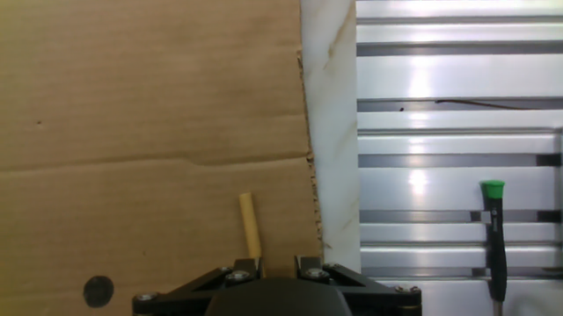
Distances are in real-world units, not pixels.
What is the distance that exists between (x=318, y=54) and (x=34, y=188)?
0.22 meters

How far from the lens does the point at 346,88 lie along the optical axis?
11.06 inches

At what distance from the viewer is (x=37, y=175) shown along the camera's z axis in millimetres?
279

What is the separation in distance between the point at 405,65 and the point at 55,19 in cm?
24.8

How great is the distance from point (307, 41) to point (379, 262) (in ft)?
0.54

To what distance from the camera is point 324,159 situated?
28.0cm

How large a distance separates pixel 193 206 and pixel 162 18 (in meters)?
0.13

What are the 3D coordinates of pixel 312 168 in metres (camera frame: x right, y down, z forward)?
(0.020, 0.010, 0.277)

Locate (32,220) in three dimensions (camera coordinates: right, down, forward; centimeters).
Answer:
(-17.6, 4.7, 27.9)

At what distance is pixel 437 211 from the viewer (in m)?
0.28

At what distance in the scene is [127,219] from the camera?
0.28 meters

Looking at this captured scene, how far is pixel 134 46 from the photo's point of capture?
0.912 feet

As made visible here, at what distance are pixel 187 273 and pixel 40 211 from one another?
0.11 metres

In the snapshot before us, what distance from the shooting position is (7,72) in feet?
0.92

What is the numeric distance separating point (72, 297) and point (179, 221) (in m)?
0.09

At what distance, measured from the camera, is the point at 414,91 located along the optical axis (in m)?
0.28

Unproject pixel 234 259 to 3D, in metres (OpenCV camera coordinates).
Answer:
(-0.034, 0.073, 0.275)

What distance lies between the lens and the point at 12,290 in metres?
0.28
